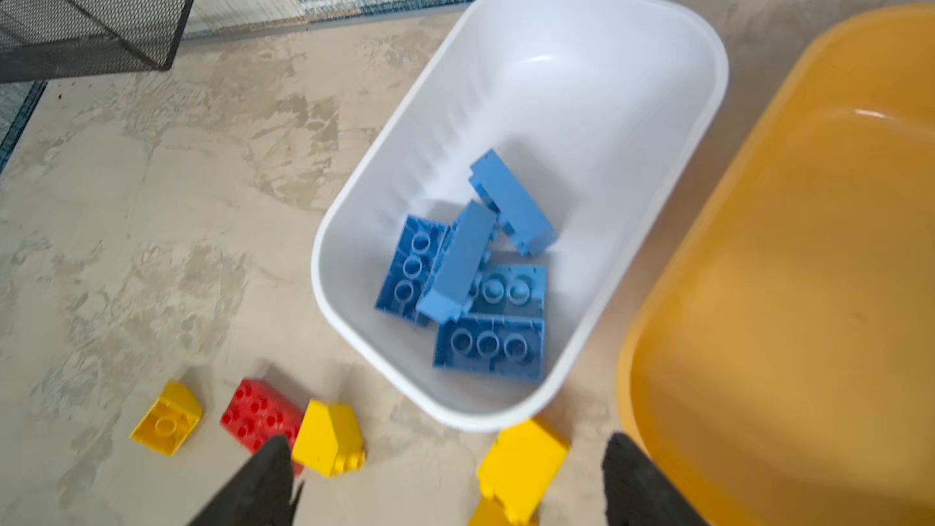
Is the gripper lined up with the blue lego located at (423, 235) to within 4 centimetres? Reply YES or NO.
NO
From the fingertips, how would one move along the gripper's axes to arrive at the white container located at (573, 74)? Report lengths in cm. Round it.
9 centimetres right, 3 centimetres up, 26 centimetres forward
How far should the end effector advance along its axis to be level with the yellow-orange container located at (849, 359)? Report lengths in cm. Round it.
10 centimetres
How far to go forward till I'm level with the blue brick located at (479, 346)? Report lengths in cm. Round it.
13 centimetres
L/R offset to the blue brick located at (479, 346) from the tips? Report lengths in cm. Round it.
2 centimetres right
Please tell me the depth of the blue lego located at (423, 235) as seen from the camera. Report lengths in cm. Round it.
29 centimetres
